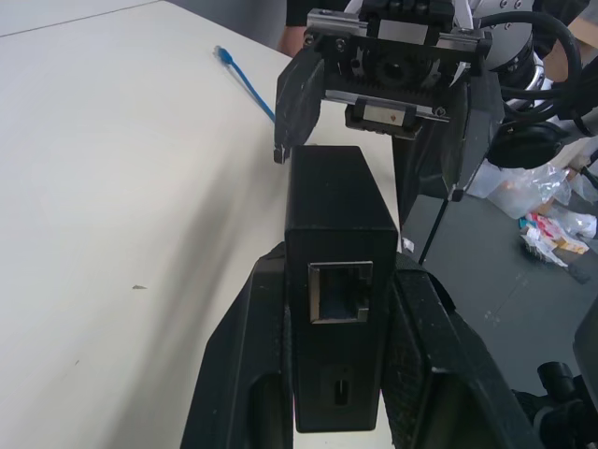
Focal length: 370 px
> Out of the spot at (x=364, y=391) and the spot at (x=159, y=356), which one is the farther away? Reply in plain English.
In terms of distance to the camera, between the spot at (x=364, y=391) and the spot at (x=159, y=356) the larger belongs to the spot at (x=159, y=356).
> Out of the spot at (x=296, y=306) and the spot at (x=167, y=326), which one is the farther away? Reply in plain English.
In terms of distance to the camera, between the spot at (x=296, y=306) and the spot at (x=167, y=326) the larger belongs to the spot at (x=167, y=326).
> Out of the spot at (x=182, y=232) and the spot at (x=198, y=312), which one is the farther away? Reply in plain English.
In terms of distance to the camera, between the spot at (x=182, y=232) and the spot at (x=198, y=312) the larger belongs to the spot at (x=182, y=232).
